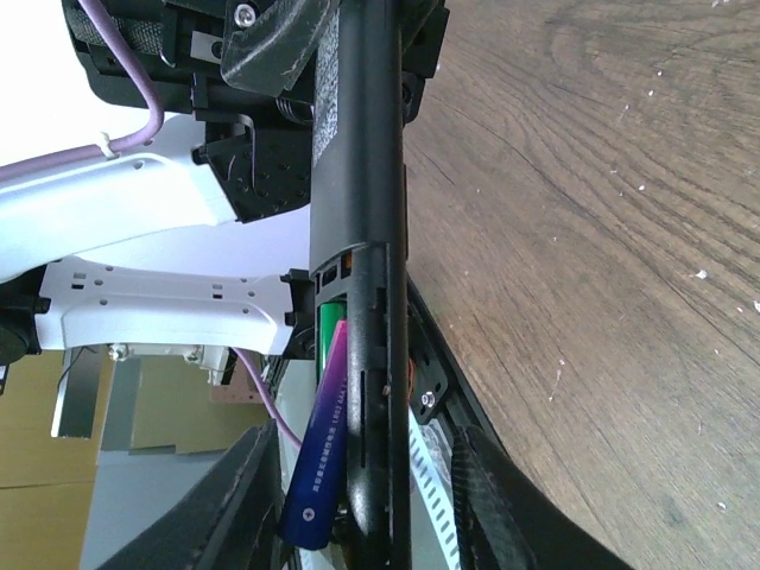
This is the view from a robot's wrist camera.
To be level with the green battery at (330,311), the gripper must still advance 18 millimeters.
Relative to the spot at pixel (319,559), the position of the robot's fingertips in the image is higher.
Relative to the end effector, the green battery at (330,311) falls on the left.
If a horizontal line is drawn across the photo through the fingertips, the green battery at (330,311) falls above it.
